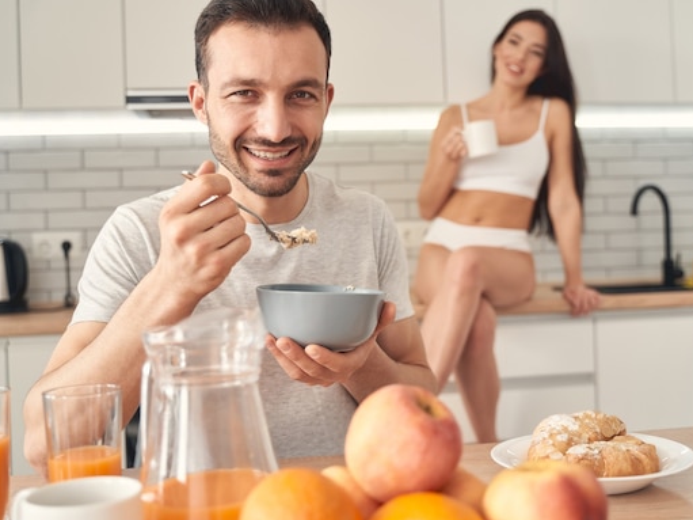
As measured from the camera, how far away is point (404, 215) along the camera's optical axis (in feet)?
10.0

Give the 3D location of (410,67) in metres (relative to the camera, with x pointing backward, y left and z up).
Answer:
(-2.73, -0.24, 0.71)

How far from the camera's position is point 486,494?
0.51 metres

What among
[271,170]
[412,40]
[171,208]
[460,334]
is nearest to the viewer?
[171,208]

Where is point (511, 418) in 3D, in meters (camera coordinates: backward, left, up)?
(-2.47, -0.55, -0.53)

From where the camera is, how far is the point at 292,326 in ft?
2.62

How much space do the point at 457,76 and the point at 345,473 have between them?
7.86ft

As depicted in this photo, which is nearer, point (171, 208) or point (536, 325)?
point (171, 208)

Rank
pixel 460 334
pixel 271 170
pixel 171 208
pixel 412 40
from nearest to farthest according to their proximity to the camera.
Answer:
pixel 171 208, pixel 271 170, pixel 460 334, pixel 412 40

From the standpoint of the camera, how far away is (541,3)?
2.79 m

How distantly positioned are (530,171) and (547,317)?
1.71 feet

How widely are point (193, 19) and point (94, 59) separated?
0.37m

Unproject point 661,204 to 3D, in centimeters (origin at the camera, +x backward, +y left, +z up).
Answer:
(-324, -139, 25)

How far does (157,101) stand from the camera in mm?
2670

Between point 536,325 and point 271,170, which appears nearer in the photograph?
point 271,170

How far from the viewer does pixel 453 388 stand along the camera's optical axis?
2.46m

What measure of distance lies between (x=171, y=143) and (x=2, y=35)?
2.28 ft

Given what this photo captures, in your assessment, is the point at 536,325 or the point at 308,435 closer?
the point at 308,435

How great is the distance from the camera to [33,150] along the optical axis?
116 inches

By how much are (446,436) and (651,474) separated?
41 centimetres

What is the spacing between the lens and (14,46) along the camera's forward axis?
8.59 feet

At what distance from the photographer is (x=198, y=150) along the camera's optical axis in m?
3.00

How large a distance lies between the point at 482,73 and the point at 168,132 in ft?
4.10
